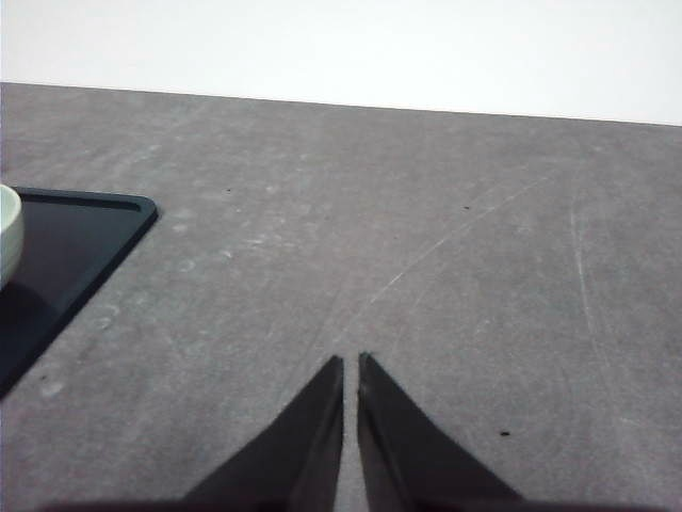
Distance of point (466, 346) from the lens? approx. 0.298 m
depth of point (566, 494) approx. 0.221 m
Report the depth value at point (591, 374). approx. 0.283 m
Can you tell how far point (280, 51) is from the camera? approx. 0.676 m
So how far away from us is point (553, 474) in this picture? approx. 0.229 m
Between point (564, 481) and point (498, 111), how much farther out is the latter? approx. 0.467 m
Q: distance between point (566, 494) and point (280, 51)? approx. 0.632 m
